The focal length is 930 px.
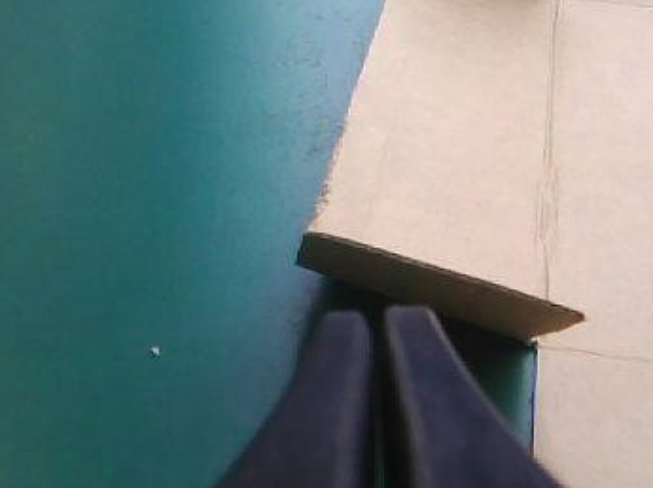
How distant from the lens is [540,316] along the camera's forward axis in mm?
342

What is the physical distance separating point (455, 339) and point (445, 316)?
1.1 centimetres

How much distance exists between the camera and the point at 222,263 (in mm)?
401

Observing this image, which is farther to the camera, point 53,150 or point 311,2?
point 311,2

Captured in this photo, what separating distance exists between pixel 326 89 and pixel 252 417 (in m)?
0.209

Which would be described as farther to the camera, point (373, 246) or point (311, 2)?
point (311, 2)

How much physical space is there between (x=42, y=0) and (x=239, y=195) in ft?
0.742

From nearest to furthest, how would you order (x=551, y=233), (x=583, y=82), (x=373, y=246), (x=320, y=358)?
(x=320, y=358)
(x=373, y=246)
(x=551, y=233)
(x=583, y=82)

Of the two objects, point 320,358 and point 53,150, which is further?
point 53,150

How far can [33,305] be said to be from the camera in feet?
1.266

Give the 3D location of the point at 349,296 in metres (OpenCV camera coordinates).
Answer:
(0.009, 0.021, 0.386)

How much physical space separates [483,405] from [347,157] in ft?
0.893

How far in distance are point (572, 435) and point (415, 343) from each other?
0.249 metres

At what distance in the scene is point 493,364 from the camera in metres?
0.360

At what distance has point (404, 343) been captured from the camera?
4.20 inches

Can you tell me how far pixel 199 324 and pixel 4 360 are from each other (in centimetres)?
7.2

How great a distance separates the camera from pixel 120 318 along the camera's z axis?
1.248 ft

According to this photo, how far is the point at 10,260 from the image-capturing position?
0.405 meters

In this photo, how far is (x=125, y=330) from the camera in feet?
1.235

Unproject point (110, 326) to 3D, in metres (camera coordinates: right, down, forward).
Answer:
(-0.084, 0.031, 0.377)

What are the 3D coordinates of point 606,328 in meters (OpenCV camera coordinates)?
(0.110, 0.033, 0.371)

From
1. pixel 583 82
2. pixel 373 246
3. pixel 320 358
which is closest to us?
pixel 320 358

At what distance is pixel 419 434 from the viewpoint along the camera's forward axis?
0.088m
